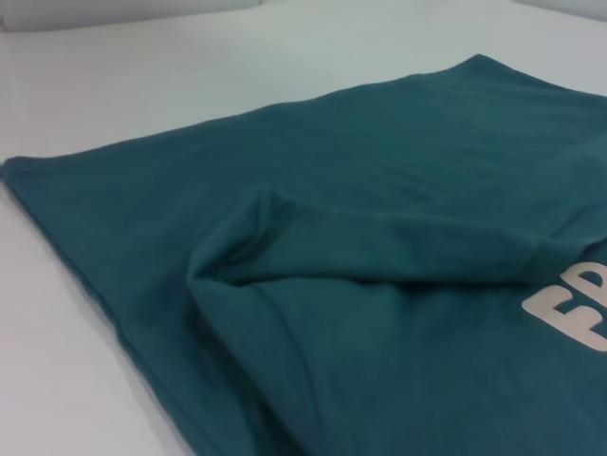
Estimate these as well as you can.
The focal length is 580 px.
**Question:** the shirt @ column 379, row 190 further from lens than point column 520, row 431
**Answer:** Yes.

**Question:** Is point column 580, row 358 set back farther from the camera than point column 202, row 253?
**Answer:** No.

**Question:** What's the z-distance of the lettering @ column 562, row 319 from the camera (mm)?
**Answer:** Approximately 296 millimeters.

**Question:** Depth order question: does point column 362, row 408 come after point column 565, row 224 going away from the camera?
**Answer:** No.

